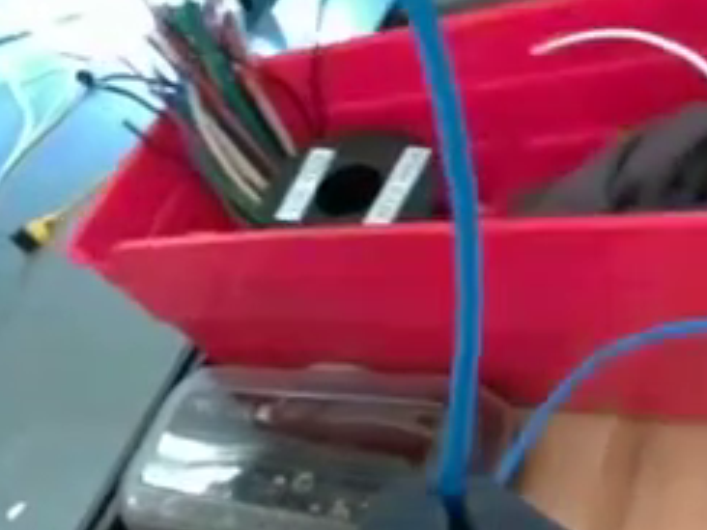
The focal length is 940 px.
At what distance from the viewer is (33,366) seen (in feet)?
7.25

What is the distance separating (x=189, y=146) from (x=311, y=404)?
4.92 inches

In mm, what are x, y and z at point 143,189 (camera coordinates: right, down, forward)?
(-87, -30, 392)

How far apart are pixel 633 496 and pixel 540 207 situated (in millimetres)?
99

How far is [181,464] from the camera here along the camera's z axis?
351 millimetres

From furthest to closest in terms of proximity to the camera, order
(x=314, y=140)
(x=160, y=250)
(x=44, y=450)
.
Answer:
(x=44, y=450) > (x=314, y=140) > (x=160, y=250)

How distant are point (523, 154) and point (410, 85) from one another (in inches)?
1.95

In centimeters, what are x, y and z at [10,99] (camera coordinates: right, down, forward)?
(-131.2, -62.1, 365.6)

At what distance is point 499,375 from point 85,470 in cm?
165.1

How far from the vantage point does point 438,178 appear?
0.34 meters

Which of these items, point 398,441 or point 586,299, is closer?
point 586,299

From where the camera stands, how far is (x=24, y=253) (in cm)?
268.1

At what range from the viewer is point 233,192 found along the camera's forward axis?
39.1 cm

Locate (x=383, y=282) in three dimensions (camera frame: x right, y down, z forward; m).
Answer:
(0.009, 0.006, 0.287)

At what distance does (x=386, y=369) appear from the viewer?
340mm

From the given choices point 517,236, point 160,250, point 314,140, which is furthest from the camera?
point 314,140

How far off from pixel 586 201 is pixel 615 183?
1.0cm

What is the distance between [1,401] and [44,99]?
5.441ft

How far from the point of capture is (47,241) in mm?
2664

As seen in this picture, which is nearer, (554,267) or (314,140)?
(554,267)

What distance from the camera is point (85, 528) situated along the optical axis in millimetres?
374

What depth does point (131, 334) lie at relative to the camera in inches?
82.23

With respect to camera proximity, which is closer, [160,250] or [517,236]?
[517,236]
